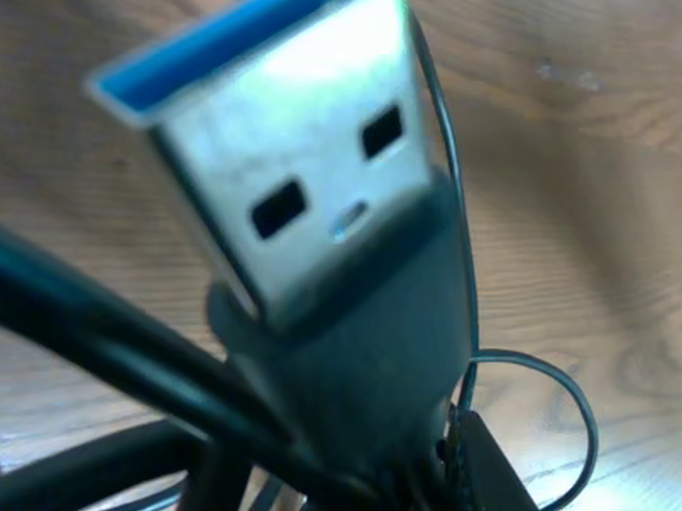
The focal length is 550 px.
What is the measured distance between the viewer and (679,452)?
45.4 centimetres

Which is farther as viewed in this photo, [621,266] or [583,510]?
[621,266]

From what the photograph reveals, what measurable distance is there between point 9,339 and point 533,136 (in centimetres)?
33.2

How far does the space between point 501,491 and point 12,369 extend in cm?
19.4

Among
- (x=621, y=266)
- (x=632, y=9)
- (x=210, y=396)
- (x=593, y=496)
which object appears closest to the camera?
(x=210, y=396)

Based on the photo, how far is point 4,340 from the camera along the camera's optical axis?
206mm

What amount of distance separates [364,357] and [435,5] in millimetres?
329

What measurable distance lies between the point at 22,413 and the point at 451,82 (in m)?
0.280

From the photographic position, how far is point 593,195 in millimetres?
421

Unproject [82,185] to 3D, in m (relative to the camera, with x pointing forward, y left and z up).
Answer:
(0.225, 0.097, 0.027)

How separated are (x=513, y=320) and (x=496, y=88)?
16.0 centimetres

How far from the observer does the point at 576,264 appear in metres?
0.399

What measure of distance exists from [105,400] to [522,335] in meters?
0.247

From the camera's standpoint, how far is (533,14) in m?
0.404

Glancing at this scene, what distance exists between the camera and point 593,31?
45.3cm

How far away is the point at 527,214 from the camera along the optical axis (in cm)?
37.2

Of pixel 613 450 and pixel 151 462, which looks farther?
pixel 613 450

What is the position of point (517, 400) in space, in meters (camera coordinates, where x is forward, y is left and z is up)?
(0.345, -0.114, -0.094)

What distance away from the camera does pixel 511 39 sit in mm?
385

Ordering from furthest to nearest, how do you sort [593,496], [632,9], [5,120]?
[632,9]
[593,496]
[5,120]

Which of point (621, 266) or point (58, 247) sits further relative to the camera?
point (621, 266)

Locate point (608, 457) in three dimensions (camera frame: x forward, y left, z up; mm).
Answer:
(394, -203, -155)

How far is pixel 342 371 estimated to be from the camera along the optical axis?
6.9 centimetres
